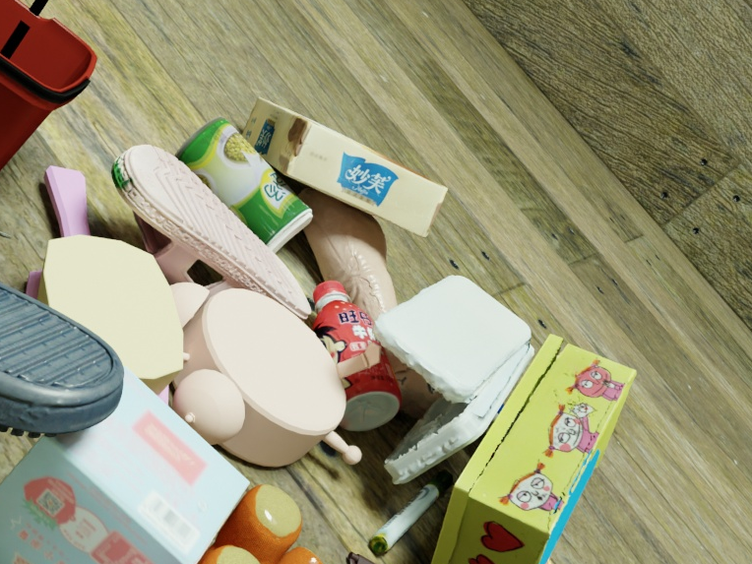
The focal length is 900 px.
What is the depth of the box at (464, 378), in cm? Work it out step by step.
Edges: (448, 275), (448, 457)
True span across the view ≈ 15.1 cm
Span in the image = 457 - 275 = 182 px
Depth = focal length * true span / span in the image = 900 * 15.1 / 182 = 74.7 cm
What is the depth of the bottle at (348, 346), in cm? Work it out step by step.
Edges: (331, 280), (372, 429)
True span across the view ≈ 13.3 cm
Span in the image = sqrt((372 - 331)^2 + (429 - 280)^2) = 155 px
Depth = focal length * true span / span in the image = 900 * 13.3 / 155 = 77.2 cm
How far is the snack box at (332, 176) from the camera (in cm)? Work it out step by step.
Edges: (246, 122), (436, 214)
True span across the view ≈ 21.0 cm
Span in the image = sqrt((436 - 246)^2 + (214 - 122)^2) = 211 px
Depth = focal length * true span / span in the image = 900 * 21.0 / 211 = 89.6 cm
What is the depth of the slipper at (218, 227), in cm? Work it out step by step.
Edges: (131, 147), (304, 320)
True span across the view ≈ 19.3 cm
Span in the image = sqrt((304 - 131)^2 + (320 - 147)^2) = 245 px
Depth = focal length * true span / span in the image = 900 * 19.3 / 245 = 70.9 cm
